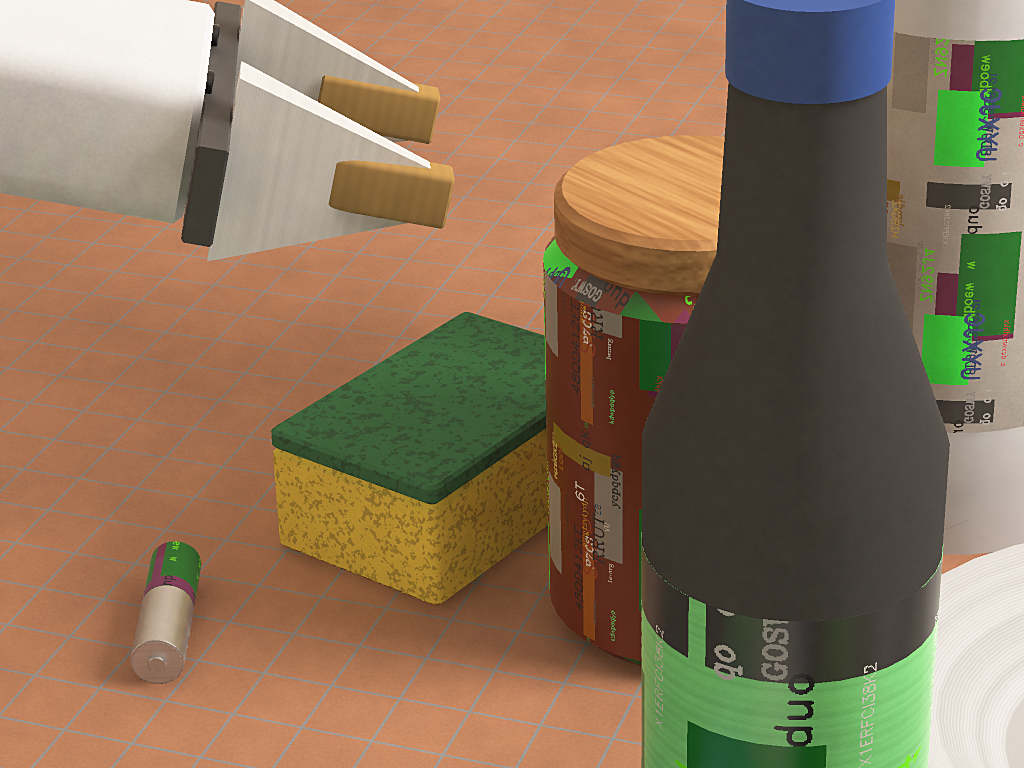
What's the as-the-crow-flies distance from the point at (306, 6) to the battery at pixel (166, 613)? No need to be exact. Use a full sentence.
=> The direct distance between the point at (306, 6) and the battery at pixel (166, 613) works out to 530 millimeters.
What's the as-the-crow-flies distance from the point at (568, 119) to the sponge at pixel (422, 461)? No need to be exact. Use a full sentence.
=> The direct distance between the point at (568, 119) and the sponge at pixel (422, 461) works out to 353 millimeters.
What's the as-the-crow-flies distance from the point at (733, 662) to the point at (223, 179)? No need to be exact. Use a full sentence.
=> The direct distance between the point at (733, 662) and the point at (223, 179) works out to 134 millimeters.
What's the as-the-crow-flies distance from the point at (987, 293) to the point at (378, 450)? No need to be exact. Use a full sentence.
=> The direct distance between the point at (987, 293) and the point at (378, 450) works out to 172 millimeters.
What's the difference between how far the point at (306, 6) is and how far the sponge at pixel (422, 461) is from the camera? No need to be exact. Use a full sentence.
=> The front-to-back separation from the sponge at pixel (422, 461) back to the point at (306, 6) is 456 millimeters.
